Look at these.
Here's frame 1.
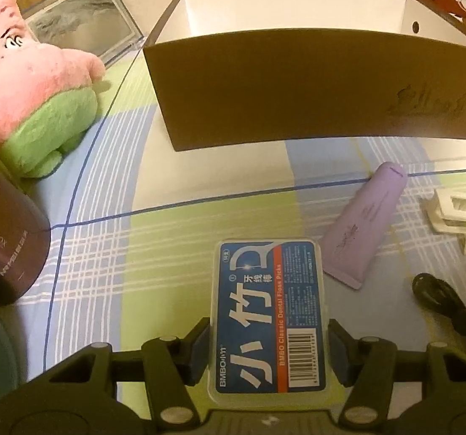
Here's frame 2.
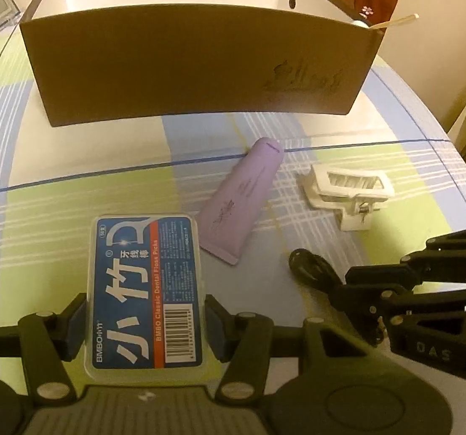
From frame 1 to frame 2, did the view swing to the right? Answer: Yes
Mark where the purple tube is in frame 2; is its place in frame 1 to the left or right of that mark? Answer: Right
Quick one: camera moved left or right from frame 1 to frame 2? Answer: Right
